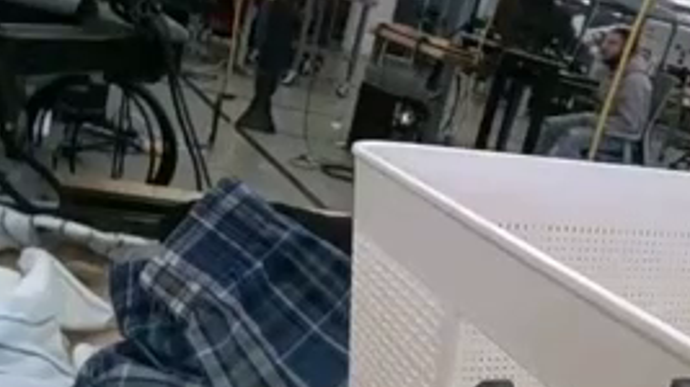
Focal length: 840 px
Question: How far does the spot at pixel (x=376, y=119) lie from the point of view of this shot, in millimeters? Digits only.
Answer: 5468

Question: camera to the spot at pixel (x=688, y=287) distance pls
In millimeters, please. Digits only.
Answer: 342

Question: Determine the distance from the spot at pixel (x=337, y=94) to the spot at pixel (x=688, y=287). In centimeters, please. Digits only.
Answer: 541.1

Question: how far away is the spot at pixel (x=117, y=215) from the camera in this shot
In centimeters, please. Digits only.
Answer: 81.9

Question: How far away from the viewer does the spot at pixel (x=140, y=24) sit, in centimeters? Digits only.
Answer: 87.6

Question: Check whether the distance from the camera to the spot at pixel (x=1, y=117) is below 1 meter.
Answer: yes

